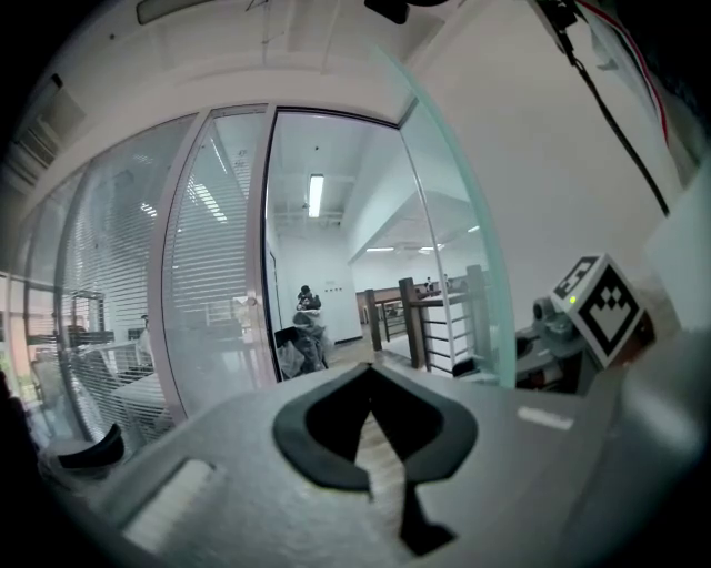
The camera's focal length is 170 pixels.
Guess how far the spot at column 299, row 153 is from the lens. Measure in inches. approx. 86.6 in
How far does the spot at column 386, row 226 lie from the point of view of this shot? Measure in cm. approx. 232.8 cm
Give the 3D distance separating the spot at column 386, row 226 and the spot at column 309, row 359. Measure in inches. approx. 77.6 in
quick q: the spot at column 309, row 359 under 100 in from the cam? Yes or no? yes
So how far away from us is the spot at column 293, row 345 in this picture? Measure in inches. approx. 58.8 in
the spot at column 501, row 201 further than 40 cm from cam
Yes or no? yes
